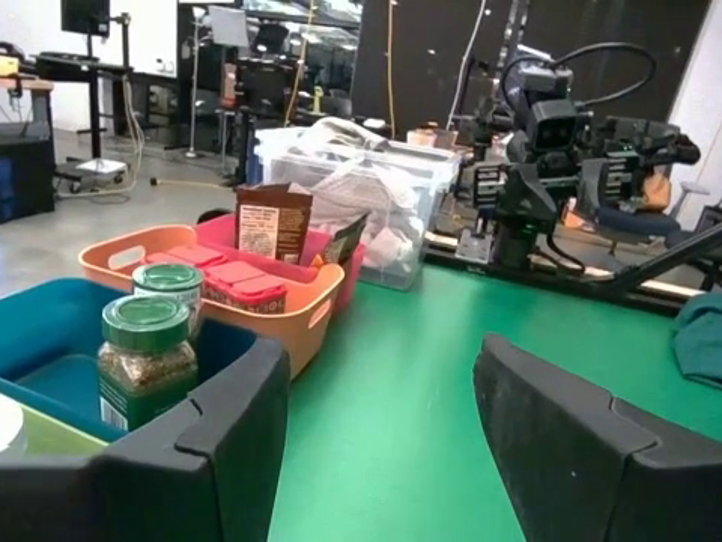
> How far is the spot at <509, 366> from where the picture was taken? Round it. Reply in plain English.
In camera coordinates, the spot at <509, 366> has a depth of 9cm.
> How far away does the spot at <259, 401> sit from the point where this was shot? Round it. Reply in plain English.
The distance between the lens and the spot at <259, 401> is 8cm.
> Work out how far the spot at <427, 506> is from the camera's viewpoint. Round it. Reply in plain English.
In this image, the depth of the spot at <427, 506> is roughly 32cm.
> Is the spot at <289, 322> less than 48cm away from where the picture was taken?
Yes.
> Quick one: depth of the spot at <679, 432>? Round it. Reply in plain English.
Relative to the camera, the spot at <679, 432> sits at a depth of 7cm.
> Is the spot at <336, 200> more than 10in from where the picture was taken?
Yes.
